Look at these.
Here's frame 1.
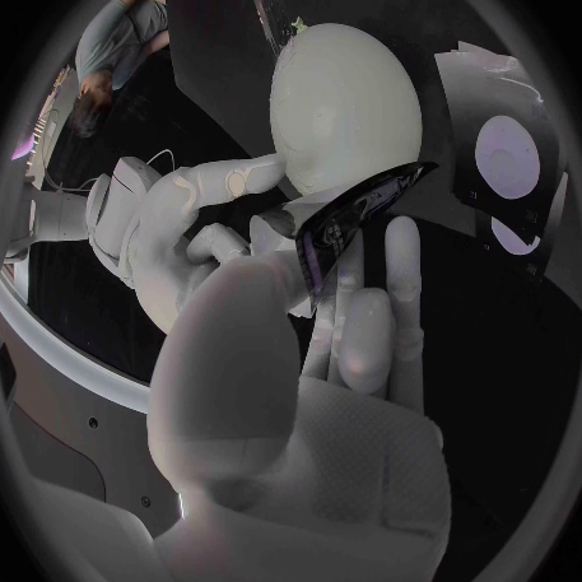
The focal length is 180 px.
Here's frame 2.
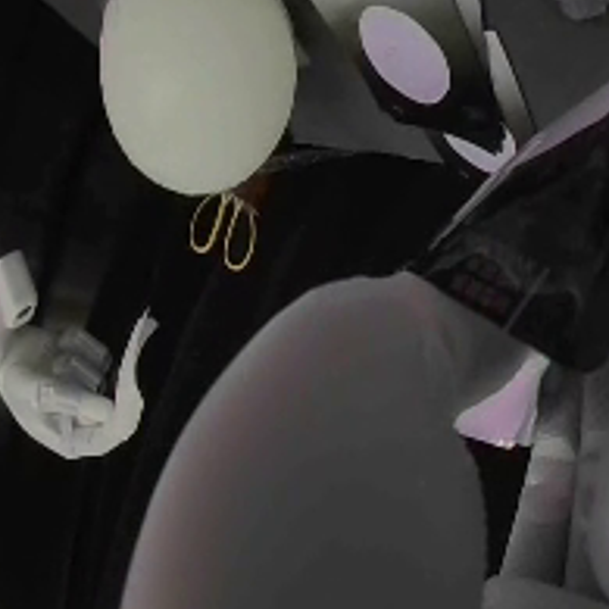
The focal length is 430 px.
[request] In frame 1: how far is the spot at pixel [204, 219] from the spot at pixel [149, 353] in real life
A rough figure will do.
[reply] The segment joining the spot at pixel [149, 353] and the spot at pixel [204, 219] has a length of 0.91 metres.
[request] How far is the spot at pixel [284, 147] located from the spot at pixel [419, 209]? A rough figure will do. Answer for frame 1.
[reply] The distance separating the spot at pixel [284, 147] and the spot at pixel [419, 209] is roughly 0.27 metres.
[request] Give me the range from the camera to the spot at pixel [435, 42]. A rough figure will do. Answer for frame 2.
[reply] The depth at the spot at pixel [435, 42] is 0.29 metres.
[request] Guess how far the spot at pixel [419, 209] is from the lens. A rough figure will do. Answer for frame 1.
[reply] The depth of the spot at pixel [419, 209] is 0.26 metres.
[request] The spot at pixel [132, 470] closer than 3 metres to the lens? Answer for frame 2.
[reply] Yes.
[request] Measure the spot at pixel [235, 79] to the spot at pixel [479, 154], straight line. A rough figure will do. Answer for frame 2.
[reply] Between the spot at pixel [235, 79] and the spot at pixel [479, 154], the distance is 0.22 metres.
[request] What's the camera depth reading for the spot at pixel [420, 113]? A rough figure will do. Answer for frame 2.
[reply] Relative to the camera, the spot at pixel [420, 113] sits at a depth of 0.37 metres.
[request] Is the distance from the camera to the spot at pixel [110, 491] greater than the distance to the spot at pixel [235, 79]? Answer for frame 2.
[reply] Yes.
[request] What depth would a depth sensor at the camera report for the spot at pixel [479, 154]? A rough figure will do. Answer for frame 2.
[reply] Measured from the camera, the spot at pixel [479, 154] is 0.37 metres away.
